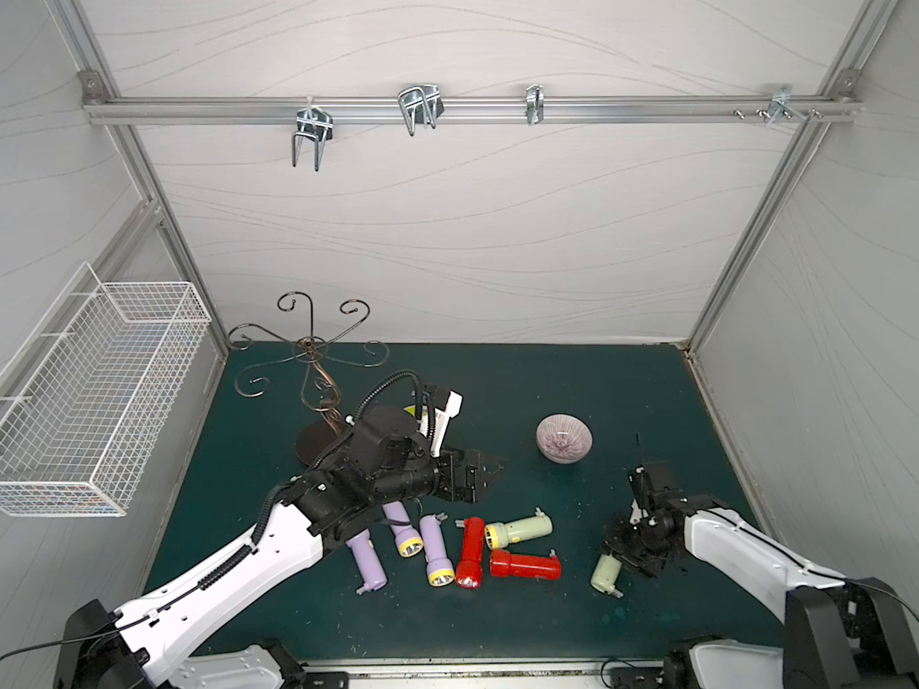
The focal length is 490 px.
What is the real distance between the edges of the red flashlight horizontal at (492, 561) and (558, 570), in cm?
11.6
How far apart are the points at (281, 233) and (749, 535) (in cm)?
96.5
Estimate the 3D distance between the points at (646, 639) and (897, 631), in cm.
42.2
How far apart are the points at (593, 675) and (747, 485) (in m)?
0.534
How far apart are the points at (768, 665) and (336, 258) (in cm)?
97.8
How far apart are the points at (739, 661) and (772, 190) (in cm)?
84.1
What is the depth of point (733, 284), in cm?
110.1
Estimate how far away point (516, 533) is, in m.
0.899
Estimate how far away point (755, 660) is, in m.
0.537
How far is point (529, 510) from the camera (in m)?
0.939
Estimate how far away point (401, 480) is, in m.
0.599
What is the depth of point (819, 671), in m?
0.426
